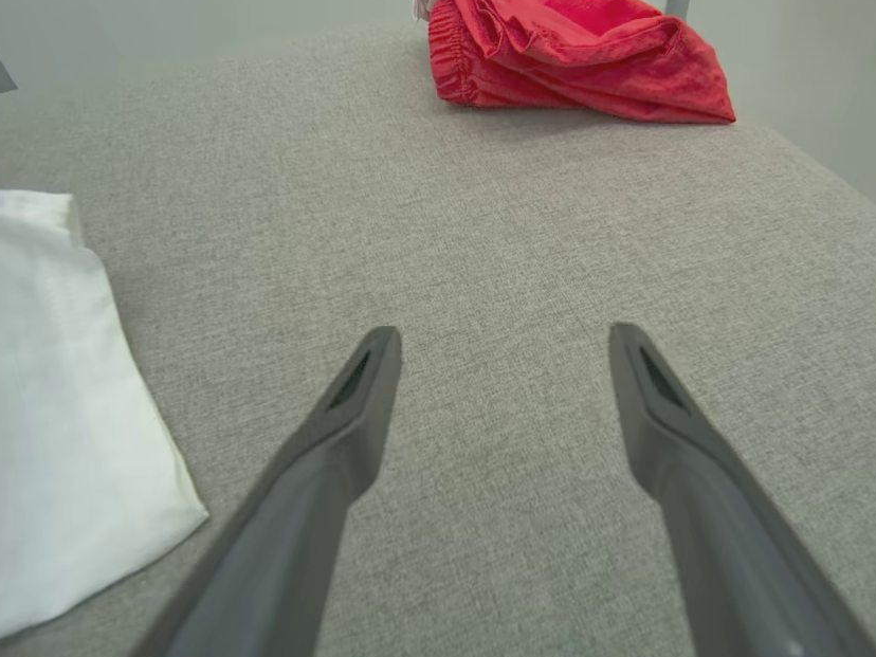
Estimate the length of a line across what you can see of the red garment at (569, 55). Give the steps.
Physical span ≈ 16.0 cm
Edge pixels: (428, 23), (727, 91)
Span in the image = √((727 - 428)² + (91 - 23)²) = 307 px
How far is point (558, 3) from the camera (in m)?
0.306
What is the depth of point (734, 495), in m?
0.068
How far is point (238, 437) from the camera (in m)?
0.158
